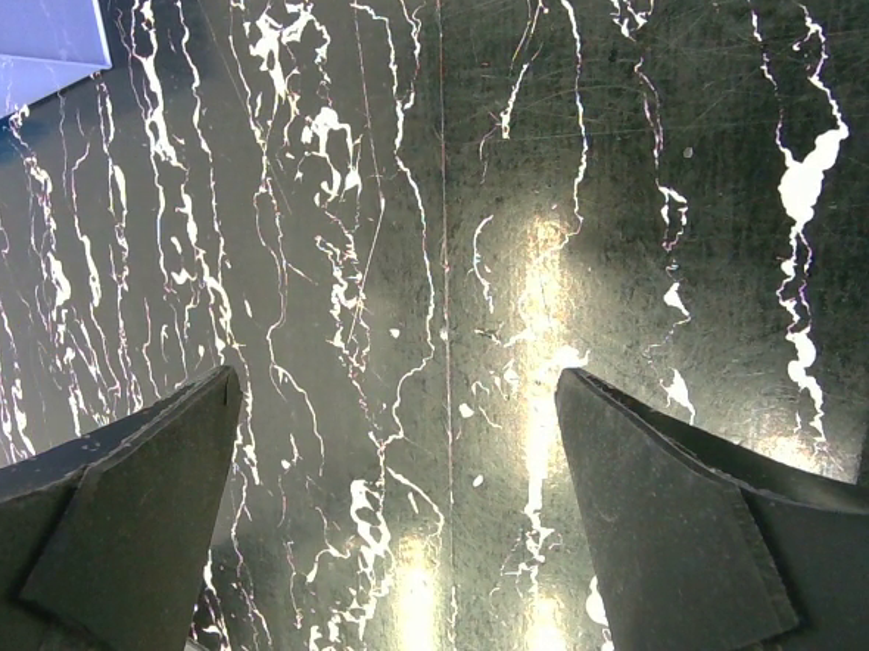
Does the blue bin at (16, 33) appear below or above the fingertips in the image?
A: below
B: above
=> B
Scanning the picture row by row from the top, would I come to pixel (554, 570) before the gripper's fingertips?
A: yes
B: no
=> B
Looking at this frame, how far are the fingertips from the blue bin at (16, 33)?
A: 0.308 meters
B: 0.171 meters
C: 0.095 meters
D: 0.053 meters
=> A
